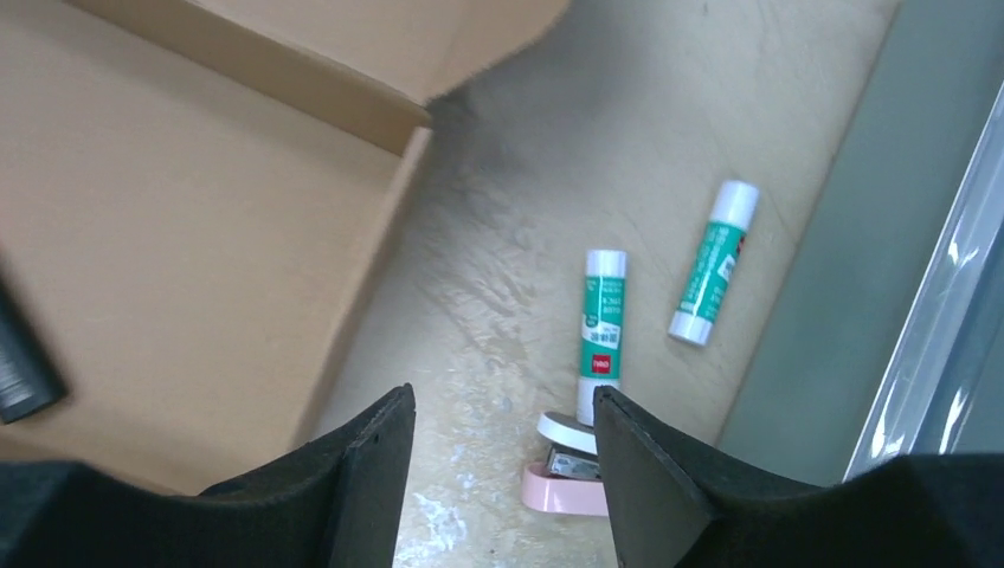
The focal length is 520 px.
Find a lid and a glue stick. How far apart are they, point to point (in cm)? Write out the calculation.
Lid: at (416, 44), depth ≈ 18.5 cm
Glue stick: at (604, 260), depth ≈ 23.8 cm
Difference across the image ≈ 10.8 cm
Depth difference = 23.8 - 18.5 = 5.3 cm
Straight-line distance = sqrt(difference across the image^2 + depth difference^2) = sqrt(10.8^2 + 5.3^2) = 12.0 cm
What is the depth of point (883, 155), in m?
0.23
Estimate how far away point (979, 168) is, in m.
0.16
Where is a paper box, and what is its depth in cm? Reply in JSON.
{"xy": [204, 194], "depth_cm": 22.5}
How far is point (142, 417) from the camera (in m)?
0.22
